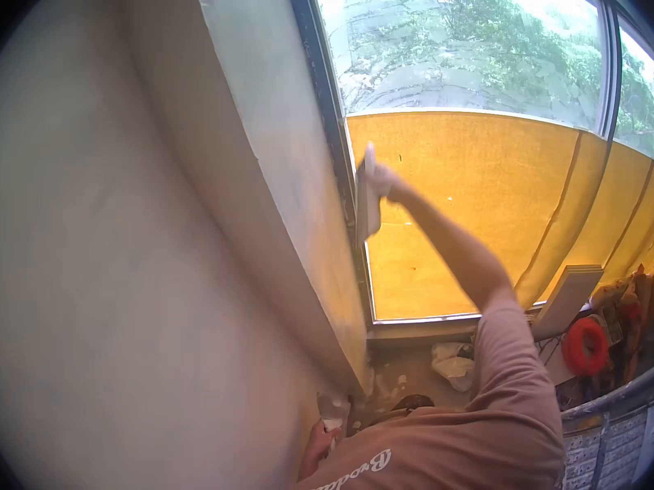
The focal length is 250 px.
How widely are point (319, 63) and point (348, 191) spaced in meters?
0.42

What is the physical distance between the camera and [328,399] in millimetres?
642

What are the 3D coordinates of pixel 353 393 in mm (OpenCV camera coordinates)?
(156, 864, 1277)

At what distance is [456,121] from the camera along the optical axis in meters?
0.61

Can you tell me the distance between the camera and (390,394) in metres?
1.37

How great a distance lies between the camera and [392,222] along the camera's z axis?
94.8 cm

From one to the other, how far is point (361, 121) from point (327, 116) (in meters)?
0.10

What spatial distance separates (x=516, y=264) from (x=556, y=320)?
72.2 cm

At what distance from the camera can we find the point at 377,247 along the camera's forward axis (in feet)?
3.40

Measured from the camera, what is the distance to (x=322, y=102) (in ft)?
1.97

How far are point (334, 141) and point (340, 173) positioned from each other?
115 millimetres

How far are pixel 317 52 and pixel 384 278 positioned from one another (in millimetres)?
995

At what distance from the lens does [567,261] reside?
802 mm

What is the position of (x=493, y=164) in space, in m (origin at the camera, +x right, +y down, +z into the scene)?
(0.549, -0.272, 0.668)

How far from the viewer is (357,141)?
2.297 ft

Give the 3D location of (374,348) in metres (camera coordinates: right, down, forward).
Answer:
(0.316, 0.687, 1.554)

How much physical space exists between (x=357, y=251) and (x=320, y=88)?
2.191 ft

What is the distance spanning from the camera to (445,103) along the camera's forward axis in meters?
0.57
